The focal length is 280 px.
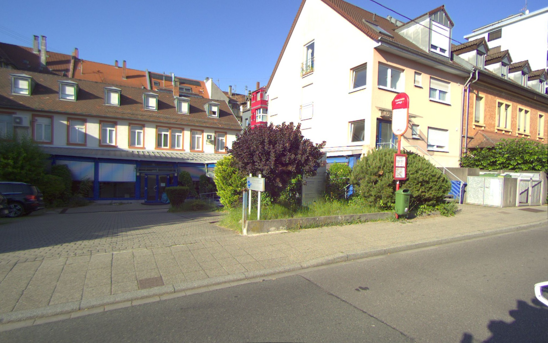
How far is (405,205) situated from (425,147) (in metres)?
9.35

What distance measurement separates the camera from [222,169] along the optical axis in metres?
13.8

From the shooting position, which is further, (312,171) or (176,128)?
(176,128)

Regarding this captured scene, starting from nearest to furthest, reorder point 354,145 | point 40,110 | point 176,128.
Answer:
point 354,145 < point 40,110 < point 176,128

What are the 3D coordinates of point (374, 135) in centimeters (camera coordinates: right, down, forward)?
(504, -190, 1445)

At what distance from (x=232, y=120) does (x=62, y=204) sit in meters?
16.2

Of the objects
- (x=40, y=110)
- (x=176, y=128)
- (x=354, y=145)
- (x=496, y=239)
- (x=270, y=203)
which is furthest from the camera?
(x=176, y=128)

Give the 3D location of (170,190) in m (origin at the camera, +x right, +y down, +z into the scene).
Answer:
(-5.69, 0.88, 15.13)

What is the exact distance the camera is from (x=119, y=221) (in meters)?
9.52

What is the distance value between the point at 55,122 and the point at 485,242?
27389 millimetres

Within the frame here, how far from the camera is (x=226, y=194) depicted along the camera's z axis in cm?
1403

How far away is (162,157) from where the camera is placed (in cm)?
2148

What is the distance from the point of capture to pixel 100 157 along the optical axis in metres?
20.2

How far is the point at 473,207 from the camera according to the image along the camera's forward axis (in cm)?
1085

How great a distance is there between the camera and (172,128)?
26.3m

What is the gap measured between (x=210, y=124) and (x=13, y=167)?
14.7 metres

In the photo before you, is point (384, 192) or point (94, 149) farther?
point (94, 149)

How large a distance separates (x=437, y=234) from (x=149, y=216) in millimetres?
9843

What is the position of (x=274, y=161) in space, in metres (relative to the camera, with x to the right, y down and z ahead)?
(-0.05, -0.33, 7.90)

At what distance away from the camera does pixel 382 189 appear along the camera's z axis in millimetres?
8352

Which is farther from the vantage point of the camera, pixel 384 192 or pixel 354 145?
pixel 354 145

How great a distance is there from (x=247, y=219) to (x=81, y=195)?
58.1 feet

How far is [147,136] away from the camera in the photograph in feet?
82.2
